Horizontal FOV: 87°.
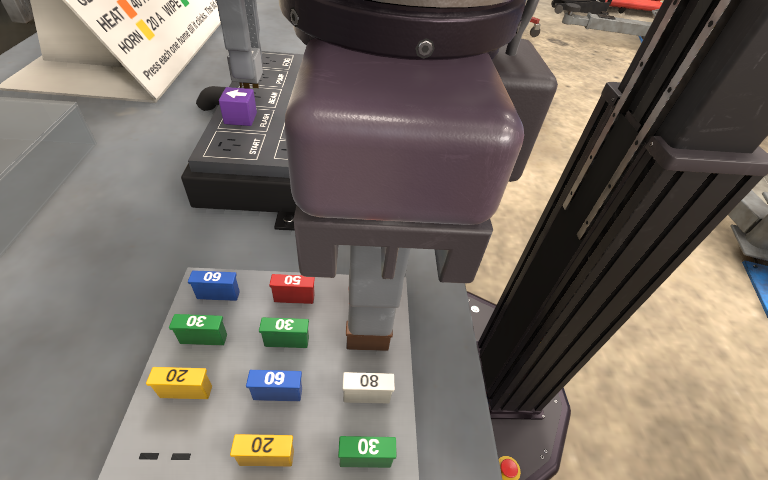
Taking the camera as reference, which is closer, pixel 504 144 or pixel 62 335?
pixel 504 144

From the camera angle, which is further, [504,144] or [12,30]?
[12,30]

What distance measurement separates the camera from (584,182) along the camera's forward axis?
53.9 centimetres

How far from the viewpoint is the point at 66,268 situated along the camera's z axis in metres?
0.322

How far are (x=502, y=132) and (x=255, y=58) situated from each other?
0.388 metres

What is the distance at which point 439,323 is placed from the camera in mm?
317

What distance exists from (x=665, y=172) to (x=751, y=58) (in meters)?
0.110

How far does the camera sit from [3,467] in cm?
22.6

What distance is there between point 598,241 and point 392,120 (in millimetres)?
515

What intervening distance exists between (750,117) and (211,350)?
0.505 meters

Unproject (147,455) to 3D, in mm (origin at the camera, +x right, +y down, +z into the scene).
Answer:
(-132, 120, 225)

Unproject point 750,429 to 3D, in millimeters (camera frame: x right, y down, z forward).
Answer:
(1057, 546, 1162)

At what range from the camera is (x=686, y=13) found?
388 mm

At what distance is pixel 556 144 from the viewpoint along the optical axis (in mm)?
2164

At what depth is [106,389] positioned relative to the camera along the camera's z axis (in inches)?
10.24

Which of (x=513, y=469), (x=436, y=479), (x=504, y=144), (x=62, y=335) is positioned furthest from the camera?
(x=513, y=469)

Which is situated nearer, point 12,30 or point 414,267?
point 414,267

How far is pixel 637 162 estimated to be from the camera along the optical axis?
43.8 centimetres

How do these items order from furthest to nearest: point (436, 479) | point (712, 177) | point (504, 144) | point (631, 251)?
1. point (631, 251)
2. point (712, 177)
3. point (436, 479)
4. point (504, 144)

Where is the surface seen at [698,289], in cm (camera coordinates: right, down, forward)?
(118.9, 18.7, 152.3)

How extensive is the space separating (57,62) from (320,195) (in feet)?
2.214

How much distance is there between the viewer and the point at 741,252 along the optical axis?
1.691m

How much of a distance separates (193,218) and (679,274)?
179.4 cm
